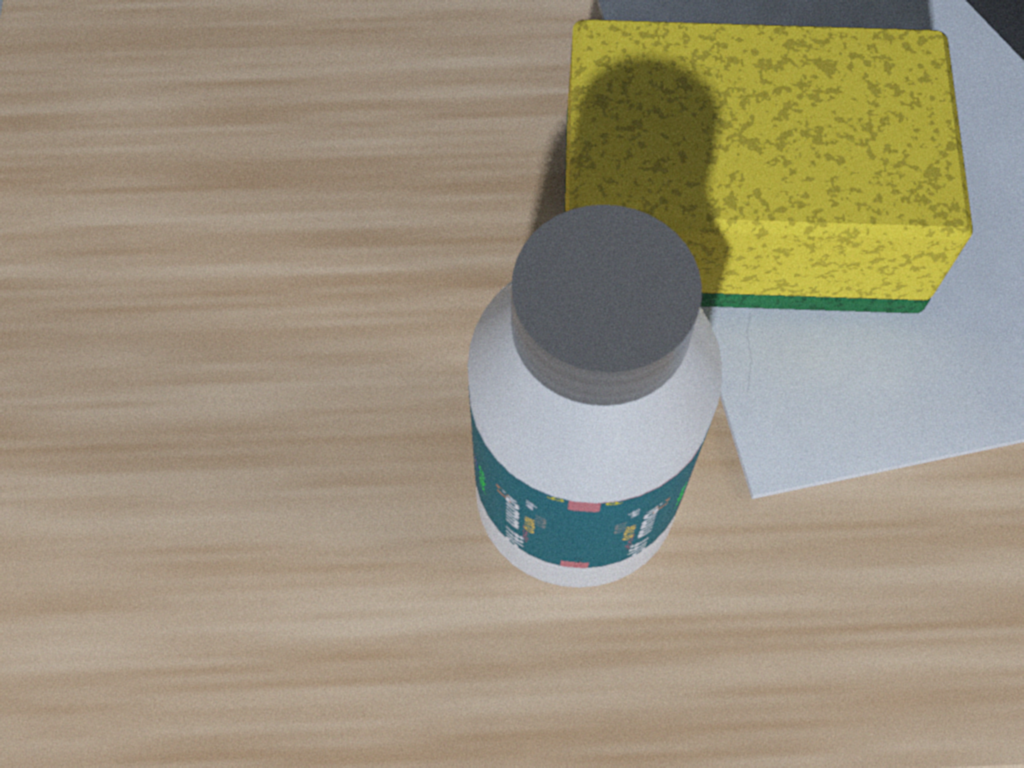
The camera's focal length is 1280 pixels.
the bottle located at (591, 395) observed depth - 20 centimeters
range to point (619, 71) - 29 centimeters
the sponge located at (777, 155) → the bottle located at (591, 395) length - 10 centimeters
the sponge located at (777, 155) depth value - 28 centimeters
distance from camera to point (586, 375) - 20 centimeters
point (369, 124) z distance from camera - 33 centimeters
sensor-to-point (595, 97) distance - 28 centimeters
point (936, 131) range from camera - 28 centimeters
